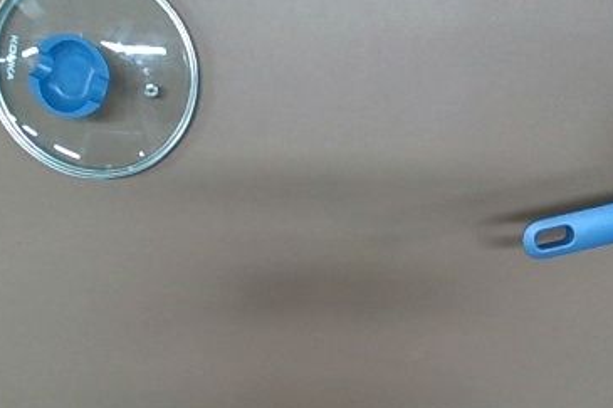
Q: How far should the jaws open to grab the blue knob @ x=69, y=79 in inches? Format: JSON
A: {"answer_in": 2.2}
Q: How far does the camera sit from the blue knob @ x=69, y=79 in inches? Format: JSON
A: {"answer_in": 19.1}
